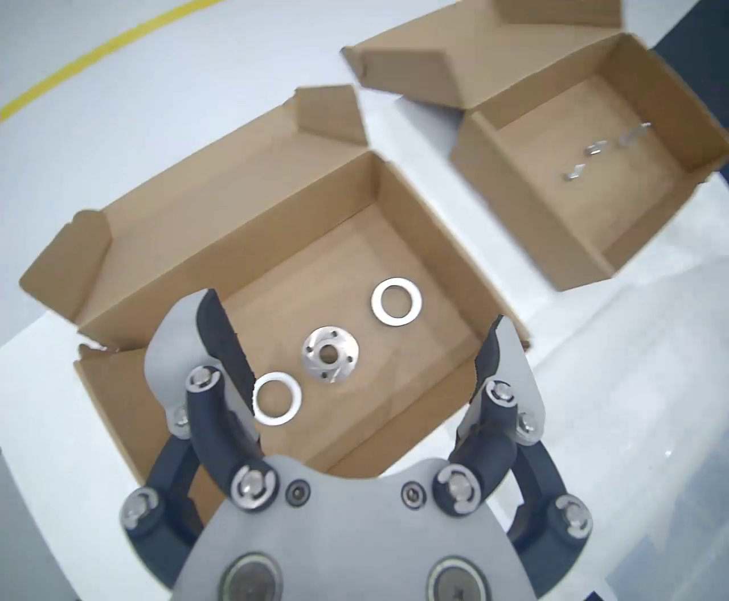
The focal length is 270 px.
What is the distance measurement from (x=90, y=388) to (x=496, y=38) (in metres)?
0.66

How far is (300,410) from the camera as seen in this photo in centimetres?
27.1

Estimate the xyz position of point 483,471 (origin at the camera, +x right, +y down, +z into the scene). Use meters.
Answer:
(0.031, 0.041, 0.065)

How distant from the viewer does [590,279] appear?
25.8cm

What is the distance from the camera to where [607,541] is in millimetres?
260

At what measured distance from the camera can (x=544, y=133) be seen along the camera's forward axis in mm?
343

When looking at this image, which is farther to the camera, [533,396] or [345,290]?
[345,290]

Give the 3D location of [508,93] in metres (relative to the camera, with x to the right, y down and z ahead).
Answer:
(0.167, -0.231, 0.282)

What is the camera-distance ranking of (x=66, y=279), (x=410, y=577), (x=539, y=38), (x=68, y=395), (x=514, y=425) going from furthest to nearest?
(x=539, y=38), (x=68, y=395), (x=66, y=279), (x=514, y=425), (x=410, y=577)

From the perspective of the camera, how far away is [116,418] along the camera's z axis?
0.671 ft

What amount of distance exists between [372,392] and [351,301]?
0.317 ft

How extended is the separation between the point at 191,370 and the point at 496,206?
336 mm

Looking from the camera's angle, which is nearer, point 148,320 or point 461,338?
point 148,320

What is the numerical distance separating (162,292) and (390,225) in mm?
236

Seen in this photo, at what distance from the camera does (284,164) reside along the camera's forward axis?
29.8cm

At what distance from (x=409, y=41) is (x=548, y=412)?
55.4 centimetres

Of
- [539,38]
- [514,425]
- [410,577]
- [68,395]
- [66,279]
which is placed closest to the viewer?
[410,577]

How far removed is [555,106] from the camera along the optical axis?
353mm

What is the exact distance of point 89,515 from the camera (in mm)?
242

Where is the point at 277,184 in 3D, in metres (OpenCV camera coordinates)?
(-0.077, -0.119, 0.266)

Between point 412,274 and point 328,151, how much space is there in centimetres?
15.6

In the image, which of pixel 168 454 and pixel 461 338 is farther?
pixel 461 338

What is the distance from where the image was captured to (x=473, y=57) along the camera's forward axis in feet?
1.15
